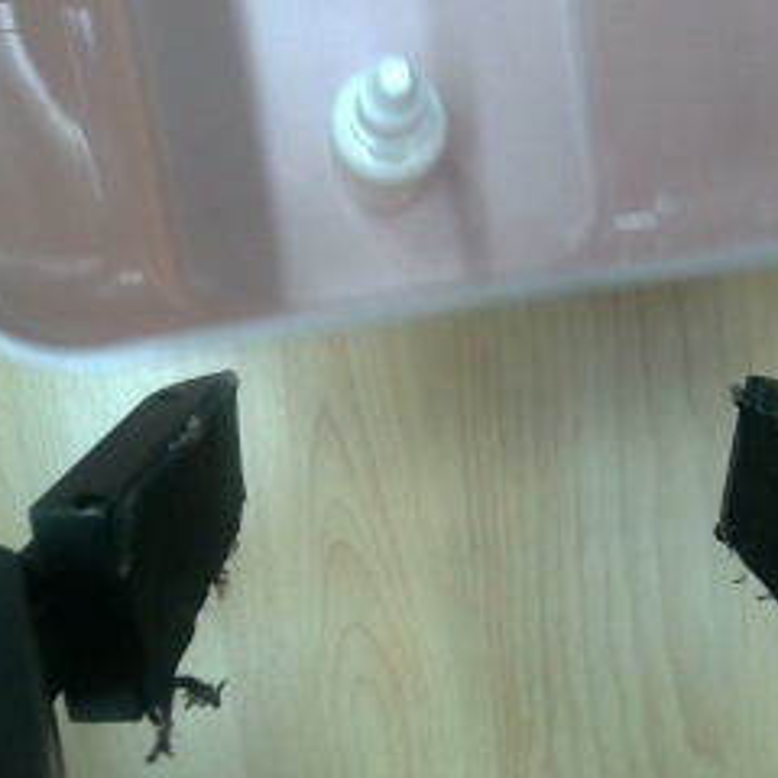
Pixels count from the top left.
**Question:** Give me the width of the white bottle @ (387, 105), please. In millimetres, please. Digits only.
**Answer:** 40

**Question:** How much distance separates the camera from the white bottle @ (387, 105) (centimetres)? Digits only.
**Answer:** 23

